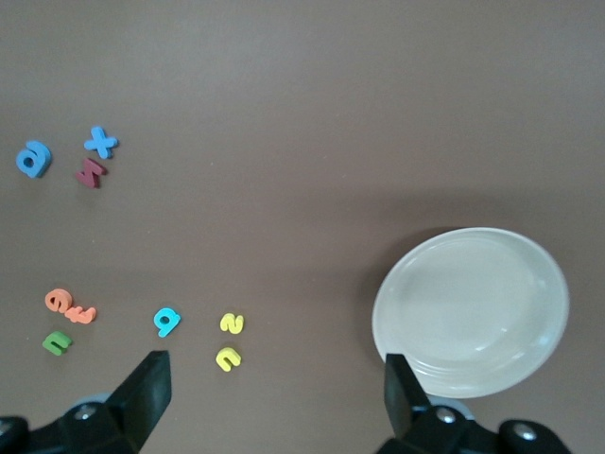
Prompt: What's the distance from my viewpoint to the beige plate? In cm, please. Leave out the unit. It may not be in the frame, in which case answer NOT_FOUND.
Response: 39.2

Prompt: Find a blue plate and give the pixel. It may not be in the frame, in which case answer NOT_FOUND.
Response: NOT_FOUND

